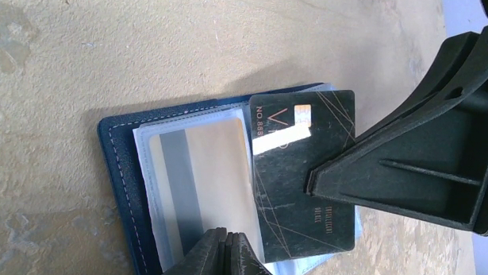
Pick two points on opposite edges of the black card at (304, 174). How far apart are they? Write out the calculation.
Actual span ≈ 8.4 cm
Edge pixels: (301, 93), (308, 255)
Span in the image = √((308 - 301)² + (255 - 93)²) = 162 px
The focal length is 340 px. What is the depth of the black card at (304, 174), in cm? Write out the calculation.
Distance = focal length · actual span / span in the image = 340 · 8.4 / 162 = 17.6 cm
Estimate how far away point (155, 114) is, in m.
0.137
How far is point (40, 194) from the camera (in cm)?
11.2
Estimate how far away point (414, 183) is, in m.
0.169
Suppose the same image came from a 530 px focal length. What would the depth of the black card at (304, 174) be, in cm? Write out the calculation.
Distance = focal length · actual span / span in the image = 530 · 8.4 / 162 = 27.5 cm
